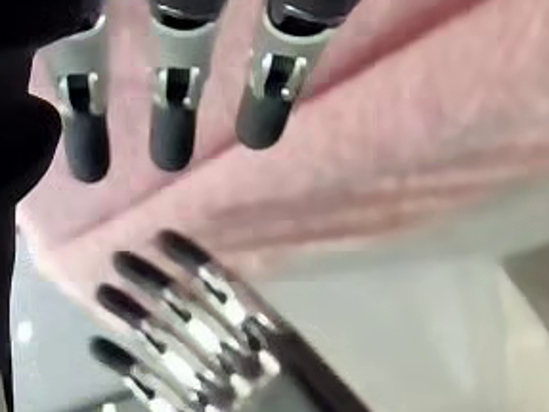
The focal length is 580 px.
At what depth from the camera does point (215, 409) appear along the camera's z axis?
0.968 feet

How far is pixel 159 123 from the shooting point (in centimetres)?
17.3

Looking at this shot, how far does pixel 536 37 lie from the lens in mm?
301

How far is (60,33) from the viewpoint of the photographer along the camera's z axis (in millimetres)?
61

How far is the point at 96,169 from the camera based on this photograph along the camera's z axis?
16.9 cm

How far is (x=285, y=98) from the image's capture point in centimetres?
16.5

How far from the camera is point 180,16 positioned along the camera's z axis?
0.136 metres

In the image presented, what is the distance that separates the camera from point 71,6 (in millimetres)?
61
